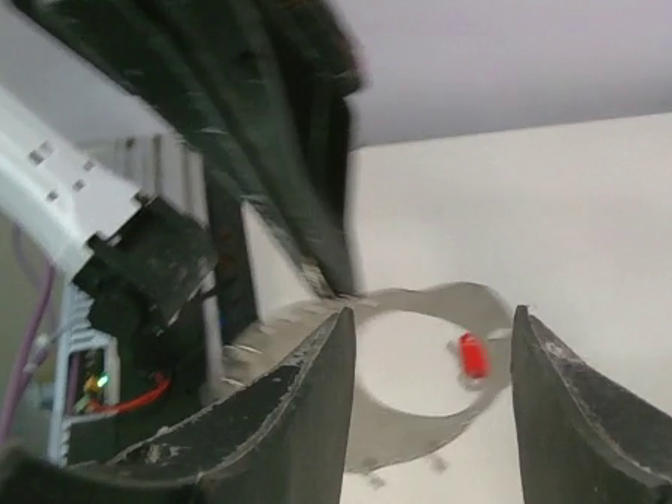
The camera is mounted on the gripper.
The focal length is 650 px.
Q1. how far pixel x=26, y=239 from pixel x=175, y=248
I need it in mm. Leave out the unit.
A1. 268

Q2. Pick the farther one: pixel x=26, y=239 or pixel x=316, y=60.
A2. pixel x=26, y=239

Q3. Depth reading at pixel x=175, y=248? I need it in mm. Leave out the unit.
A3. 482

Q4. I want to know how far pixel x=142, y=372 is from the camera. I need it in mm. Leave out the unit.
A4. 547

